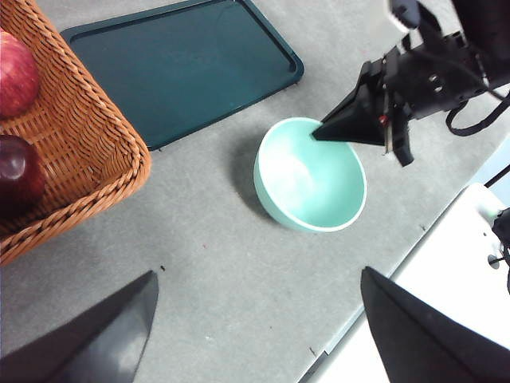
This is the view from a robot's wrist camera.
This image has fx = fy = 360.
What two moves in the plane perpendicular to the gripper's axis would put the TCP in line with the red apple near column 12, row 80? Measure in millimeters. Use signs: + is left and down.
(193, -54)

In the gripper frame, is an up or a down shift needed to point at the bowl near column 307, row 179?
down

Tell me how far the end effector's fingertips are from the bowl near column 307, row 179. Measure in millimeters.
303

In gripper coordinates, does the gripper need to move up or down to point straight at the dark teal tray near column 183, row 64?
up

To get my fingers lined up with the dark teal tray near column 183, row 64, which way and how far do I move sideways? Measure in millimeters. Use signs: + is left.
92

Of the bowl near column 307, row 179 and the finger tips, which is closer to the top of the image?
the bowl near column 307, row 179

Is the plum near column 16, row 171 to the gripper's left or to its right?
left

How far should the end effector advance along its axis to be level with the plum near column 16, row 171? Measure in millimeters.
140

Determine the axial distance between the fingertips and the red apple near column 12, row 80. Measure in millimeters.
187

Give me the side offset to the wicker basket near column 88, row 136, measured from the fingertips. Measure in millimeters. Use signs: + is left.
153

